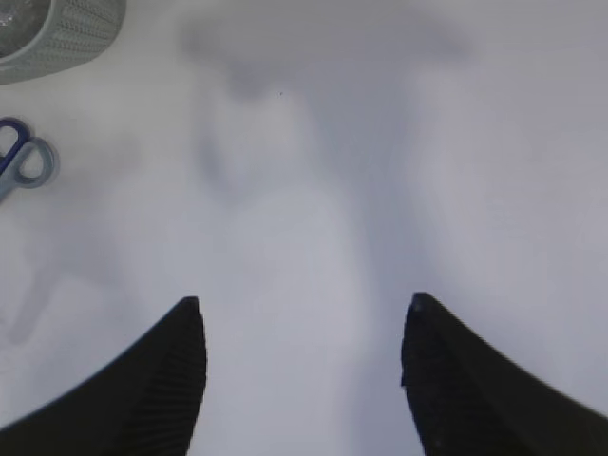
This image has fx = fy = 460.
Question: What's the approach distance from the fingertips to the green basket at <58, 34>?
Answer: 14.9 cm

Question: Determine whether the green basket at <58, 34> is positioned to the right of the gripper in the frame. Return a boolean.
Answer: false

Question: image from the wrist: is it up or down to get on the green basket at <58, 34>
Answer: up

